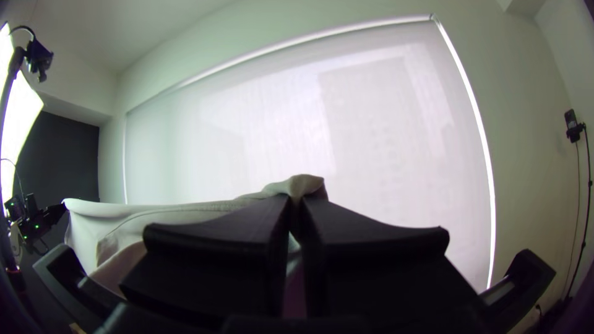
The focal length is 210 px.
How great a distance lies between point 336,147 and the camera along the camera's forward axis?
714 mm

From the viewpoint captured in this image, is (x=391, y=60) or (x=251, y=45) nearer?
(x=391, y=60)

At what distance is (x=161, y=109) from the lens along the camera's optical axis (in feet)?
3.189

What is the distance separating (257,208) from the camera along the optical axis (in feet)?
0.247

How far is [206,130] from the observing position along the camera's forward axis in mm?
859

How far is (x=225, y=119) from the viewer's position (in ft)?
2.755

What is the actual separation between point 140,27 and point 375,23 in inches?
56.90

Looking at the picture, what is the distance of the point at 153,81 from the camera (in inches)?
40.44

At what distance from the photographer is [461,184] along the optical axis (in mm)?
582

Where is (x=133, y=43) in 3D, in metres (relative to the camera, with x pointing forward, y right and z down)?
(1.082, -1.180, -0.708)

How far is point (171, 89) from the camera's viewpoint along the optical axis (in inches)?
37.46

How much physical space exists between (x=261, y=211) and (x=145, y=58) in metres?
1.574

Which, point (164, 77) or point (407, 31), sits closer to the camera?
point (407, 31)

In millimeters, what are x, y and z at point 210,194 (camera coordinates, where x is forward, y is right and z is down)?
(810, -355, 221)

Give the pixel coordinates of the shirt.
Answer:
[302,184]

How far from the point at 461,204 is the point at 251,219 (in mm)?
823

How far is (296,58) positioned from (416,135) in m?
0.538

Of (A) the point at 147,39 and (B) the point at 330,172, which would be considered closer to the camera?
(B) the point at 330,172
